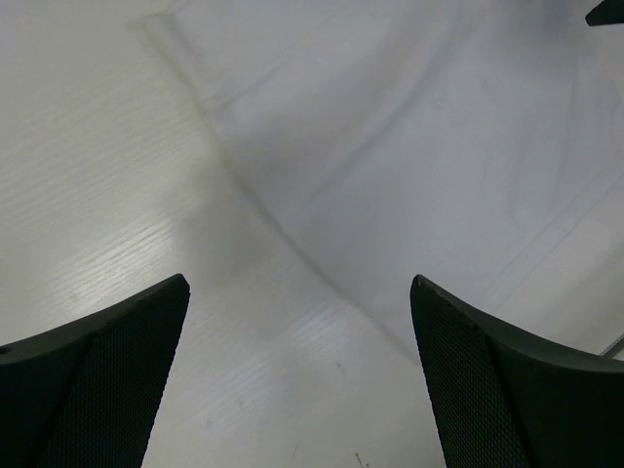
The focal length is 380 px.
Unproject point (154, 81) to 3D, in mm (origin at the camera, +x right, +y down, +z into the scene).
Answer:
(-111, -110, 267)

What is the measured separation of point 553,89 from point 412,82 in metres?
0.139

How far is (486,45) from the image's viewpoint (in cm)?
32.2

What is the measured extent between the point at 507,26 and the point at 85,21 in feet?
1.082

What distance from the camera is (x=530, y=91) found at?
337 millimetres

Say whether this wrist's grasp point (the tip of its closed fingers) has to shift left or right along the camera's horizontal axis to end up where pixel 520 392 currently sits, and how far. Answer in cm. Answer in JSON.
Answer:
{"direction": "right", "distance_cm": 4.4}

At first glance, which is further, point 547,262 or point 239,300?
point 547,262

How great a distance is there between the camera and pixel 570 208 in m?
0.360

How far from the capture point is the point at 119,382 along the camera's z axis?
9.6 cm

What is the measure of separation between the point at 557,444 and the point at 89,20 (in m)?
0.323

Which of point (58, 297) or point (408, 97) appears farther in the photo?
point (408, 97)

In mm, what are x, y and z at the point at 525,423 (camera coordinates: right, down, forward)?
(38, 33, 67)

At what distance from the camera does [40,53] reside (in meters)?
0.249

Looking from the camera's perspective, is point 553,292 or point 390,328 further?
point 553,292

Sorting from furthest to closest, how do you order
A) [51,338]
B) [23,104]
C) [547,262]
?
[547,262] > [23,104] > [51,338]

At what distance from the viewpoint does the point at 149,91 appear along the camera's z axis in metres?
0.267

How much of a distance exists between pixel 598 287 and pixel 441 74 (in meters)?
0.264

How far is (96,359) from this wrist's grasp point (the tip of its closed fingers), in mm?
78

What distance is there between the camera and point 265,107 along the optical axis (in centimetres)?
28.6

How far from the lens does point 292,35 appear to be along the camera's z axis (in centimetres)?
28.5

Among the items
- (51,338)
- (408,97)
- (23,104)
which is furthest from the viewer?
(408,97)

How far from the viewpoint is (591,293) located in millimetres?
377

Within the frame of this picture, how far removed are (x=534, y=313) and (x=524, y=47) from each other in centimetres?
24.3

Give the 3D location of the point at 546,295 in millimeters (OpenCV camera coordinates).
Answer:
(225, 56, 364)

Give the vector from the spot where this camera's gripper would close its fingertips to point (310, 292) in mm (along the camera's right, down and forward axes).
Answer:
(5, 27, 159)

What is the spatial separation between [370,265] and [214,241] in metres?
0.128

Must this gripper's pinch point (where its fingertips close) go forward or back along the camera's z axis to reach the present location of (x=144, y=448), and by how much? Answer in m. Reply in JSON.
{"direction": "back", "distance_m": 0.038}
